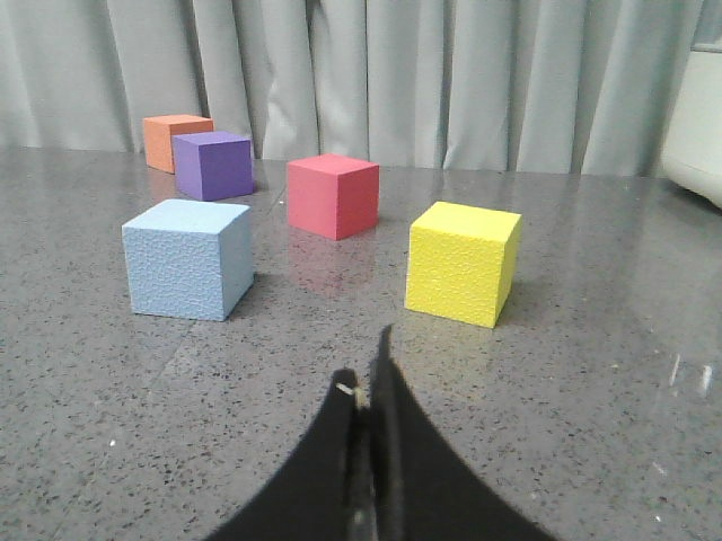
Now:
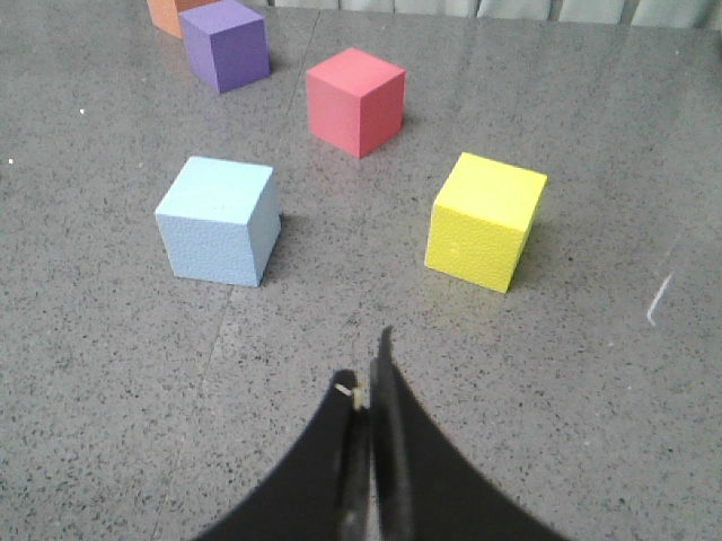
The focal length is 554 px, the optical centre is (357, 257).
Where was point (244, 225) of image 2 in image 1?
[215, 235]
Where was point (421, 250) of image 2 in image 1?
[400, 298]
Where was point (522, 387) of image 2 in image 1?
[523, 399]
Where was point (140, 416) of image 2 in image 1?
[65, 422]
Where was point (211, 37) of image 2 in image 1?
[200, 148]
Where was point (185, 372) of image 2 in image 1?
[128, 385]
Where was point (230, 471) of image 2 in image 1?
[168, 472]
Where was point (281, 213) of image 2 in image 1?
[254, 272]
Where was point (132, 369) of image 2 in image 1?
[66, 382]
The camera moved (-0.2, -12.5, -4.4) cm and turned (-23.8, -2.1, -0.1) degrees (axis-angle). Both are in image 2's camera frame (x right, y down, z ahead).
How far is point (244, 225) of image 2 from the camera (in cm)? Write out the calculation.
In image 1: (215, 235)
Lens distortion: small
With the camera's turn undone = (215, 235) rotated by (23.8, 2.1, 0.1) degrees = (222, -13)
Disparity in y = -13 - 225 = -238 px
Pixels from centre = -13 - 257 = -270 px
Depth = (focal length * move down - pixels from centre * move ahead) / disparity = (554 * (-12.5) - (-270) * (-4.4)) / (-238) = (-6925 - 1188) / (-238) = -8113 / (-238) = 34.1 cm
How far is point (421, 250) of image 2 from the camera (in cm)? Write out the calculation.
In image 1: (400, 298)
Lens distortion: small
With the camera's turn undone = (400, 298) rotated by (23.8, 2.1, 0.1) degrees = (424, 60)
Disparity in y = 60 - 250 = -190 px
Pixels from centre = 60 - 257 = -197 px
Depth = (focal length * move down - pixels from centre * move ahead) / disparity = (554 * (-12.5) - (-197) * (-4.4)) / (-190) = (-6925 - 866.8) / (-190) = -7791.8 / (-190) = 41.0 cm
